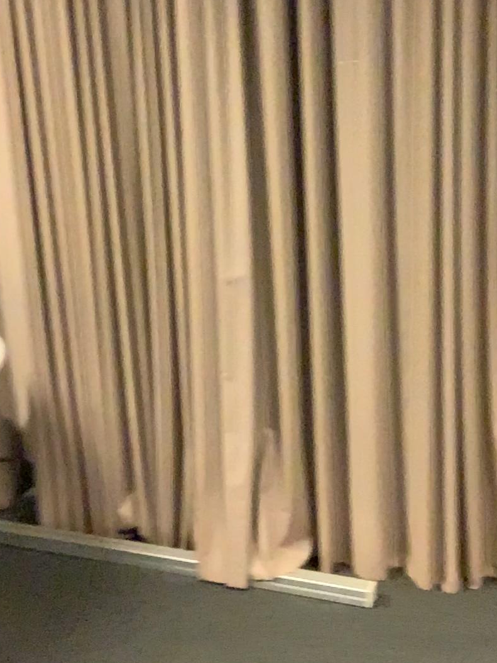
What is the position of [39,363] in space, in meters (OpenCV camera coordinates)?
(-0.61, 0.09, 2.96)

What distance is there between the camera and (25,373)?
9.90ft

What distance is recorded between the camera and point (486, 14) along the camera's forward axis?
2.24 metres

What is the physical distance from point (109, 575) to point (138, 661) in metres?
0.39

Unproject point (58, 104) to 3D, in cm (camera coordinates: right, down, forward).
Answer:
(-51, -60, 266)

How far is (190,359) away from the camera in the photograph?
2.69 metres

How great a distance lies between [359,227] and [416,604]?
1000mm

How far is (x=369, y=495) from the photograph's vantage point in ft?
8.93

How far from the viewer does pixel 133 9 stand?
2.53 metres

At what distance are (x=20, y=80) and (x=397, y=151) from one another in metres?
1.04

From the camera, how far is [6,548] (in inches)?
119

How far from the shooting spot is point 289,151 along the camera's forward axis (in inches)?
98.0

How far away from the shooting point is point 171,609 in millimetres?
2684

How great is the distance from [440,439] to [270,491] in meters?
0.49

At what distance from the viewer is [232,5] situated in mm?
2398

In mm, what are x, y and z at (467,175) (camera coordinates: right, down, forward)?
(532, -378, 2390)

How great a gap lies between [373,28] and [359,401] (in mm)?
954
